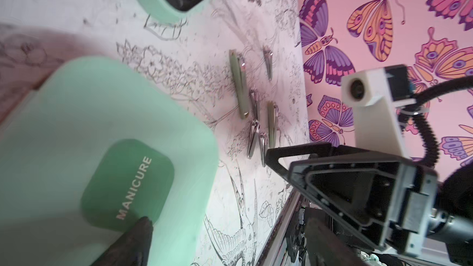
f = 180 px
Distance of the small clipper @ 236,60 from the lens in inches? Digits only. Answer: 9.4
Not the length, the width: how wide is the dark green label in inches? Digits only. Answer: 1.6
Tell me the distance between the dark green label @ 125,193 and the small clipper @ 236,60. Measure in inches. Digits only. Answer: 7.6
